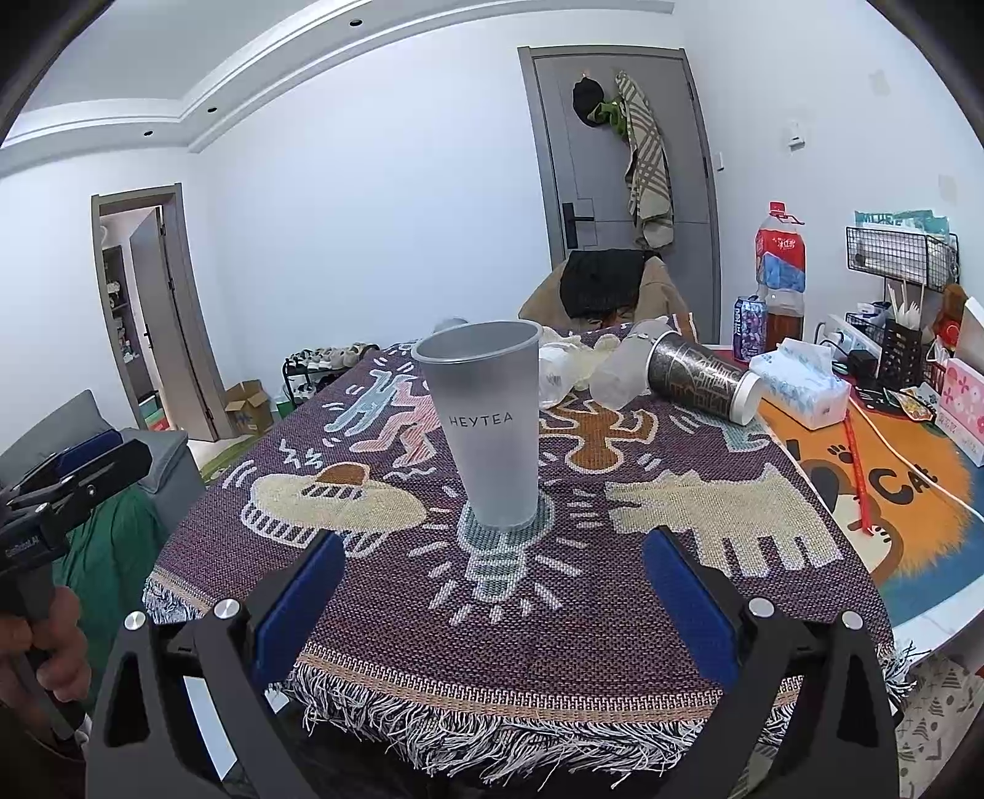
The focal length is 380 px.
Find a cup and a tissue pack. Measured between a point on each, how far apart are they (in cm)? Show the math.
Cup: at (480, 370), depth ≈ 21.2 cm
Tissue pack: at (797, 375), depth ≈ 35.6 cm
Offset across the image ≈ 39.2 cm
Depth offset = 35.6 − 21.2 = 14.4 cm
Distance = √(offset across the image² + depth offset²) = √(39.2² + 14.4²) = 41.8 cm
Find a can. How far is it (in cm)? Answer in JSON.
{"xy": [749, 309], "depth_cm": 50.2}
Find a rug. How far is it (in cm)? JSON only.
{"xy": [466, 645], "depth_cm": 20.2}
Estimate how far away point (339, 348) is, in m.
2.180
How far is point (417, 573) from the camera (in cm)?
26.2
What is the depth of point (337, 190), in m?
1.727
